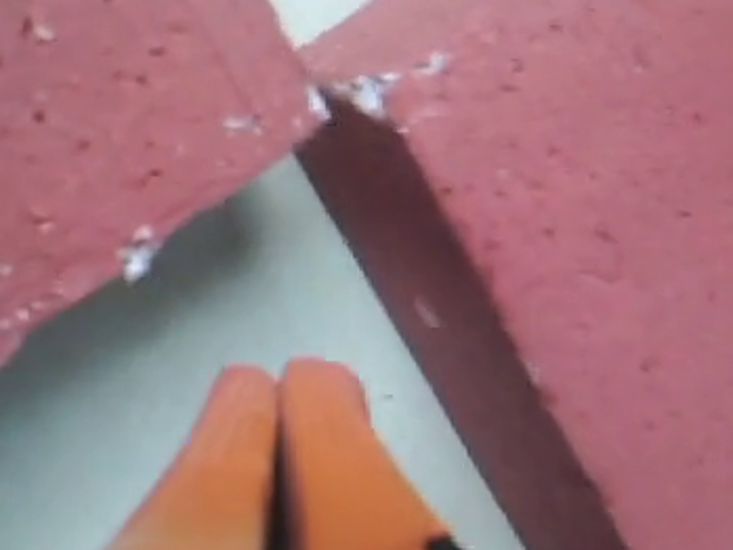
Say whether the arm needs to shift left or right to align with the brick at (x=666, y=99).
Right.
Along the gripper's pointing direction, how far is the fingertip plane from the brick at (x=666, y=99)?
~1.8 inches.
